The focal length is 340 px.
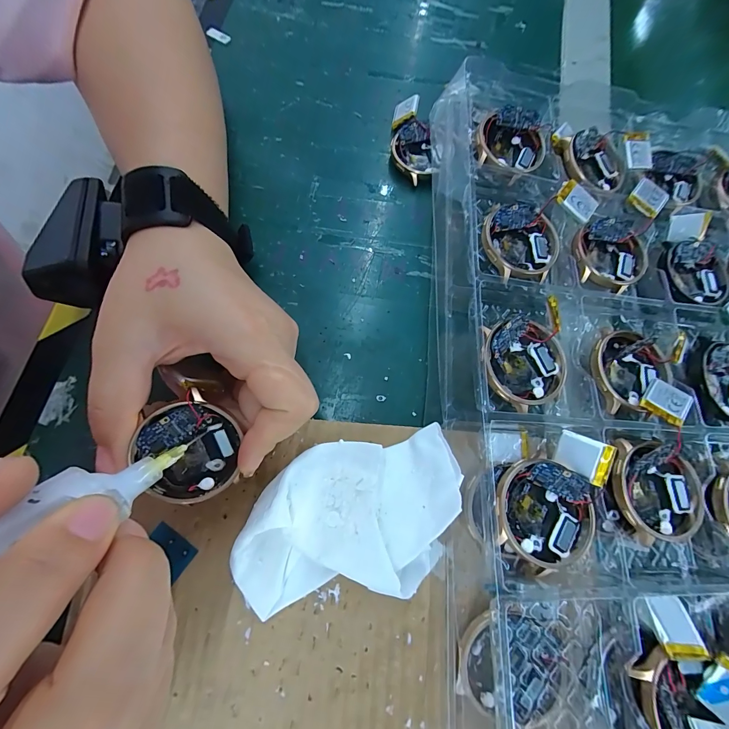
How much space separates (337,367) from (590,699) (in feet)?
0.613

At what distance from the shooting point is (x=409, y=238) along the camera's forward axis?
23.1cm

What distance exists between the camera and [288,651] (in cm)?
15.7

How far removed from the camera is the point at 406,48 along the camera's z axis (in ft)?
0.934

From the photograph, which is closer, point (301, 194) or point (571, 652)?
point (571, 652)

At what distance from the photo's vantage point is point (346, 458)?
0.560 ft

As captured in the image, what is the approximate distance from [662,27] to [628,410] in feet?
2.127

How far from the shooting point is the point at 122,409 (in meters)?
0.133

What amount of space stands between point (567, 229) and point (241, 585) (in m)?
0.261

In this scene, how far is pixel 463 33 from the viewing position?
29.1cm

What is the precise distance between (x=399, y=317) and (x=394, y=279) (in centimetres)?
2.6

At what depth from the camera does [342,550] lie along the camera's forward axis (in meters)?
0.158

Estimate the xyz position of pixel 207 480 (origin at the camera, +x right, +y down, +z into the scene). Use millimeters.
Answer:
(-70, 52, 152)

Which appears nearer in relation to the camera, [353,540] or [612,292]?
[353,540]

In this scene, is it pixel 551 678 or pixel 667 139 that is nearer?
pixel 551 678

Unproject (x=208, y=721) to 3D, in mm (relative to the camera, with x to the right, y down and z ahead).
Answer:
(-67, 153, 147)

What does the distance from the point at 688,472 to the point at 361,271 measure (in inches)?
8.11

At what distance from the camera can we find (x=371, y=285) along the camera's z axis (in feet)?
0.725

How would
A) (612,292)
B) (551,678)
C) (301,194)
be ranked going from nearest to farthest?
1. (551,678)
2. (612,292)
3. (301,194)

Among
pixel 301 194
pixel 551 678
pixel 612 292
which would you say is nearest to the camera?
pixel 551 678

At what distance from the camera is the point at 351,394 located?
0.662 feet

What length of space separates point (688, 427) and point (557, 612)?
4.36 inches

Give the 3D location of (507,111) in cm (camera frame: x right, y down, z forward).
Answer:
(8.7, -15.4, 20.9)
